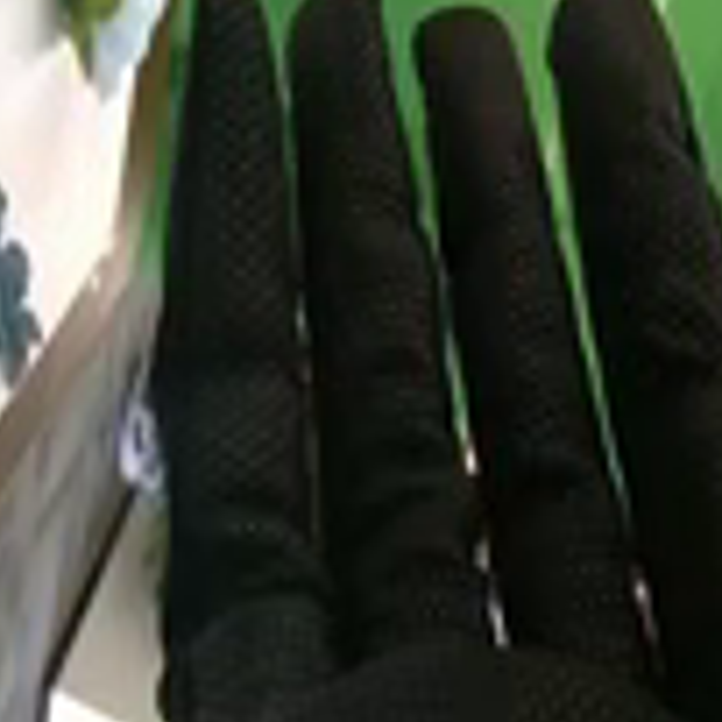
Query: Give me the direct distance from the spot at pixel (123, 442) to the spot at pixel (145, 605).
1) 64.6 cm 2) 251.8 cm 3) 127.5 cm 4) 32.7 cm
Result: 4
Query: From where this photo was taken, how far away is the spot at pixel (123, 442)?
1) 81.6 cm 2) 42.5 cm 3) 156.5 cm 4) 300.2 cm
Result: 4
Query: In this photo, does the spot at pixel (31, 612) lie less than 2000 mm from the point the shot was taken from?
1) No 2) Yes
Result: 1
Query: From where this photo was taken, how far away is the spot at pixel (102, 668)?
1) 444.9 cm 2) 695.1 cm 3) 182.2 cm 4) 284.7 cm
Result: 4
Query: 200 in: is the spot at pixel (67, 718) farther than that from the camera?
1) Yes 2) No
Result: 2
